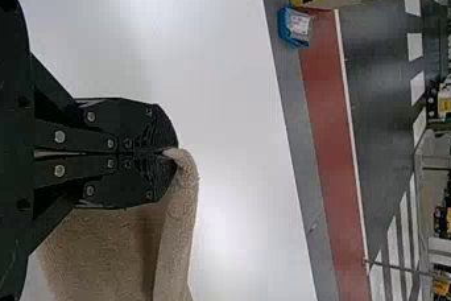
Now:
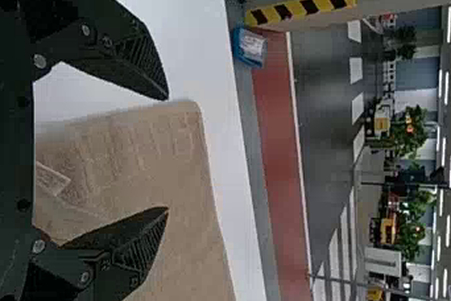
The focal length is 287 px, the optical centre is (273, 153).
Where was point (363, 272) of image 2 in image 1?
[427, 264]
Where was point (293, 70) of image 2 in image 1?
[343, 50]
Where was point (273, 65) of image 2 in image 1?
[321, 45]
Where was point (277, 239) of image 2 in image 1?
[330, 222]
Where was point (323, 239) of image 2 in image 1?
[381, 226]
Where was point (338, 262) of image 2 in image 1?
[397, 250]
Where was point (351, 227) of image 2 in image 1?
[412, 217]
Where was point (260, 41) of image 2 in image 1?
[306, 20]
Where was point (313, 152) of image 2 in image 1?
[367, 135]
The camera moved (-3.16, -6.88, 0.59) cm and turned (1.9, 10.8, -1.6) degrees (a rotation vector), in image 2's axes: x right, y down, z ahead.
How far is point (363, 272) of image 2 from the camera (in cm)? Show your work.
Match in image 1: (427, 264)
Lens distortion: small
With the camera's turn undone = (427, 264) rotated by (-1.9, -10.8, 1.6) degrees = (362, 269)
Disparity in y = 269 - 272 = -3 px, too small to triangulate
Depth ≈ 760.8 cm
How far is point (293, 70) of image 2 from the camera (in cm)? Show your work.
Match in image 1: (343, 50)
Lens distortion: small
With the camera's turn undone = (343, 50) rotated by (-1.9, -10.8, 1.6) degrees = (290, 65)
Disparity in y = 65 - 70 = -5 px, too small to triangulate
Depth ≈ 308.0 cm
